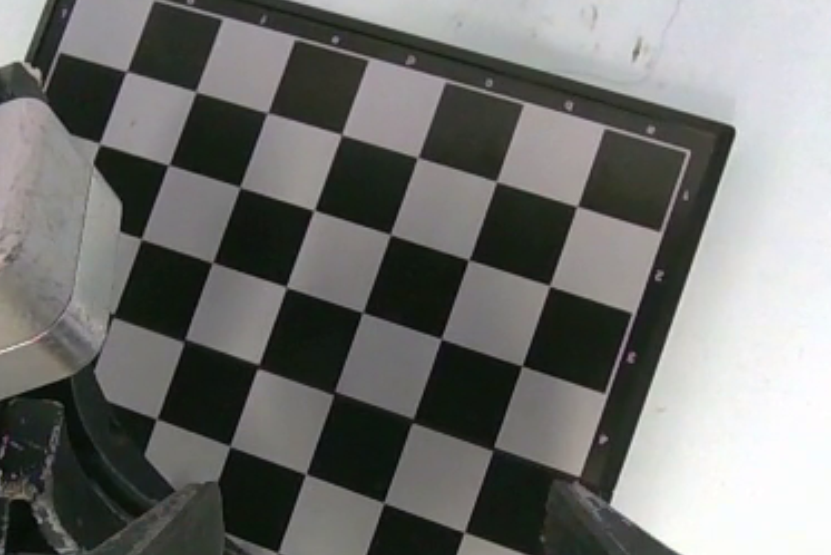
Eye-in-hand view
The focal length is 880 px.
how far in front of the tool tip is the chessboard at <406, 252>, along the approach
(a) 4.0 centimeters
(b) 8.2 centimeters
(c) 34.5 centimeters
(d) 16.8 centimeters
(d)
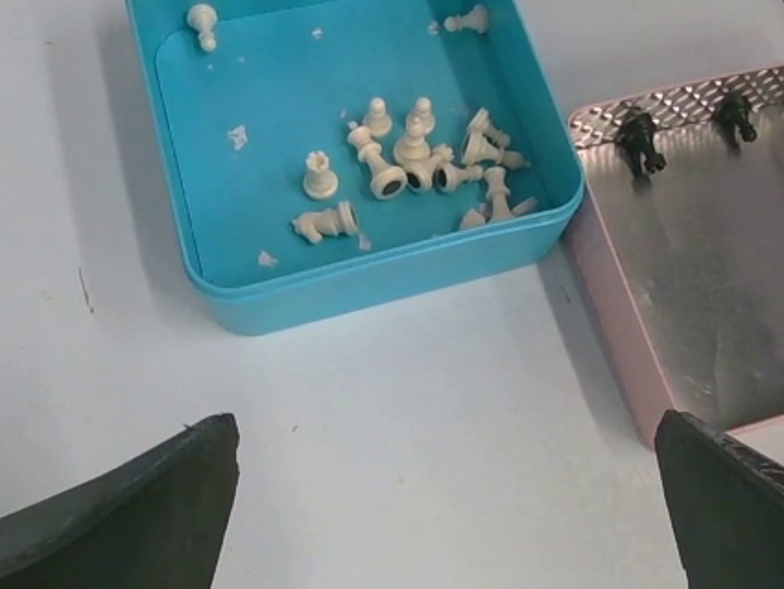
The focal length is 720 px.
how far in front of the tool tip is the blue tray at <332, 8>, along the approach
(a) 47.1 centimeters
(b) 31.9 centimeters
(b)
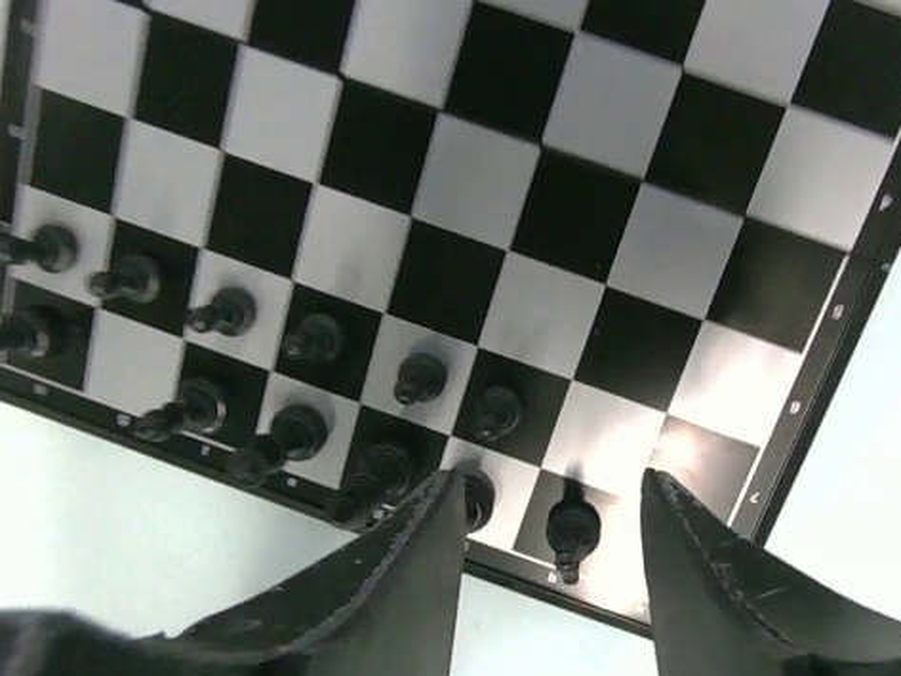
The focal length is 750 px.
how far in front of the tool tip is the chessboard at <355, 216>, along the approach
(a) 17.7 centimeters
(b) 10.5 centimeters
(b)
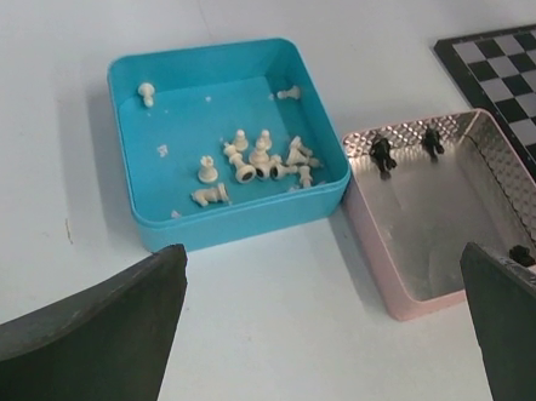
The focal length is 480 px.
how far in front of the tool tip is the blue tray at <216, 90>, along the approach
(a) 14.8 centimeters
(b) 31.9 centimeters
(b)
